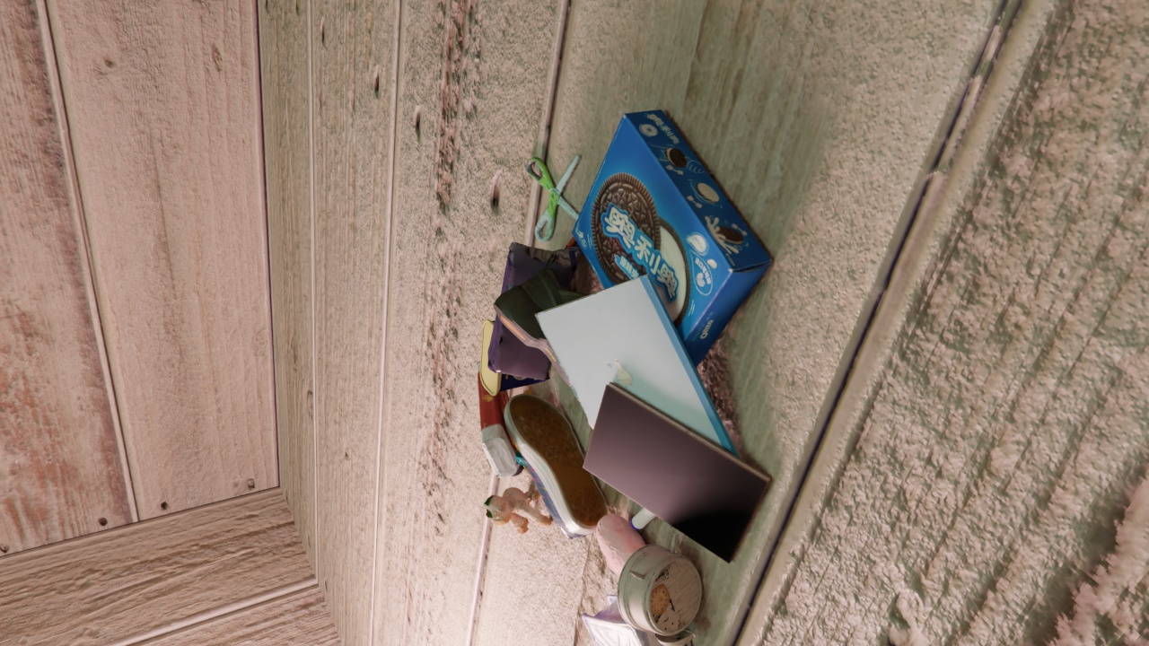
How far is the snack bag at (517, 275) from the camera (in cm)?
112.9
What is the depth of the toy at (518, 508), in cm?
134.5
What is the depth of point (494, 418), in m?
1.272
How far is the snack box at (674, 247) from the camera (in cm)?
92.5
